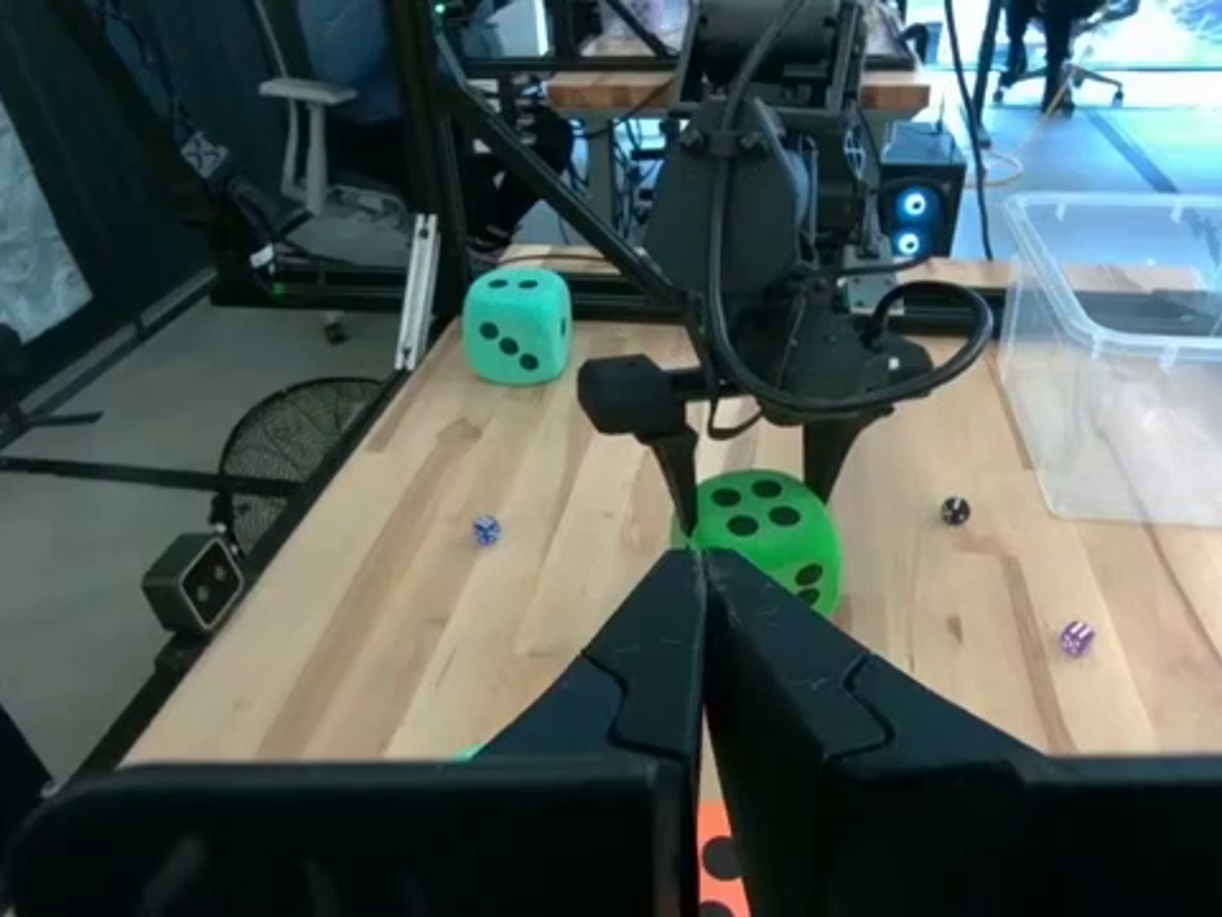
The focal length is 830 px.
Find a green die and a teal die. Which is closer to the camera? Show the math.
Green die: pixel (767, 520), depth ≈ 45.1 cm
Teal die: pixel (518, 304), depth ≈ 69.6 cm
Comparison: 45.1 < 69.6
Closer: green die
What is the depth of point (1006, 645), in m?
0.479
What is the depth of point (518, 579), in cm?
53.9
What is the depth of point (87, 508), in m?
1.938
